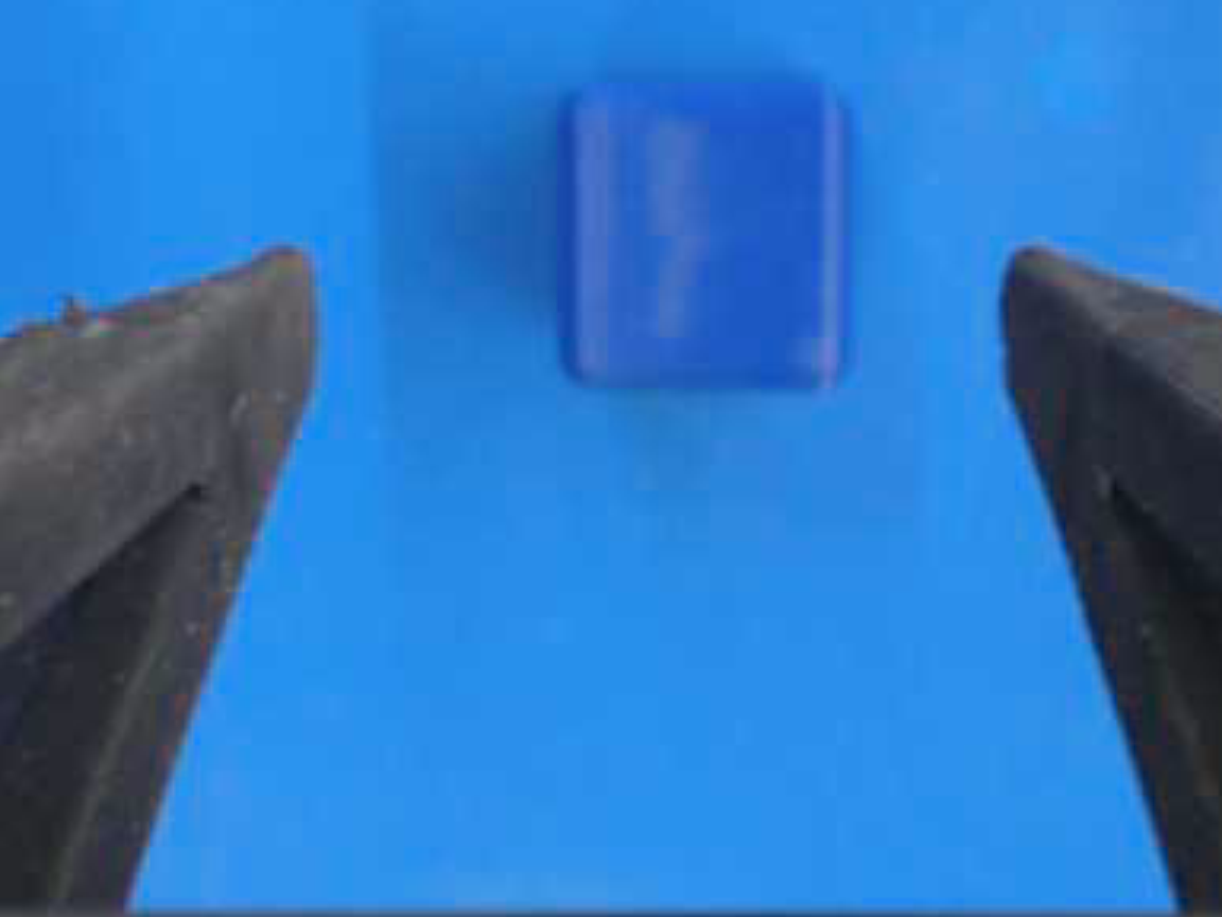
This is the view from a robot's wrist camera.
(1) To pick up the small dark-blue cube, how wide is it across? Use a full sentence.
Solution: From the image, the width of the small dark-blue cube is estimated at 37 mm.
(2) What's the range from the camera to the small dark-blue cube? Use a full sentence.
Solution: The distance between the lens and the small dark-blue cube is 262 mm.
